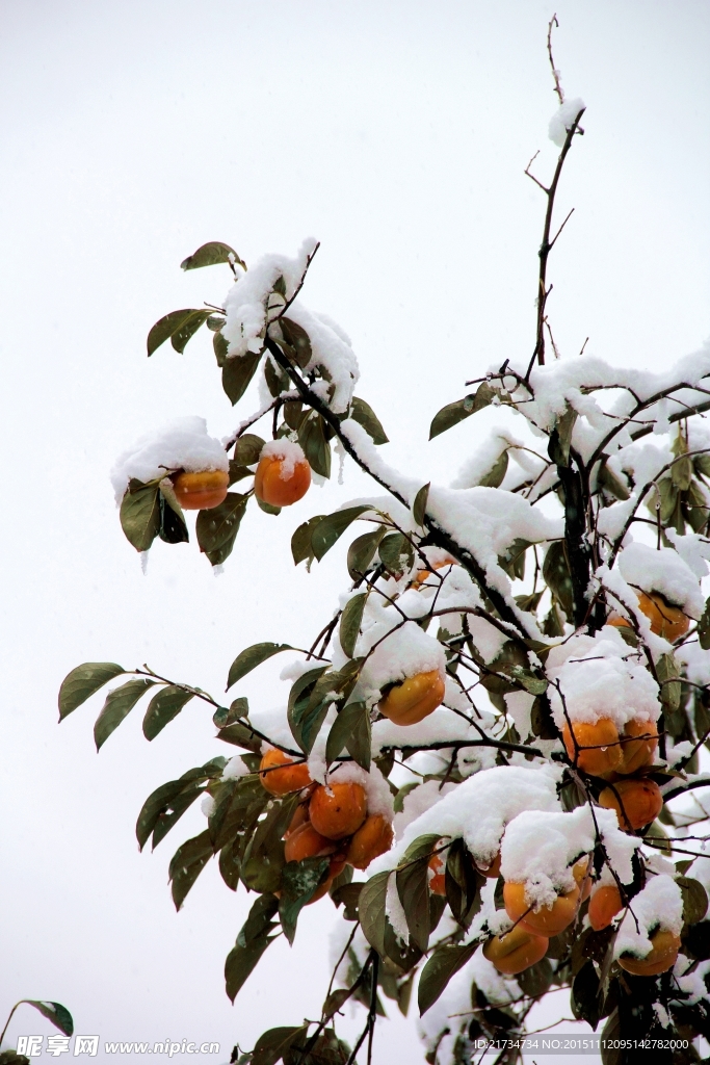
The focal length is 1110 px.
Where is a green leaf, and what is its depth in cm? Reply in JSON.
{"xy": [416, 888], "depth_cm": 104.4}
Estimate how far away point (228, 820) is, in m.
1.247
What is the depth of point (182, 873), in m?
1.274
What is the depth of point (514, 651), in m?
1.207
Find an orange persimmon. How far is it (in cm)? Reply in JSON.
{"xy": [543, 914], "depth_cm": 95.1}
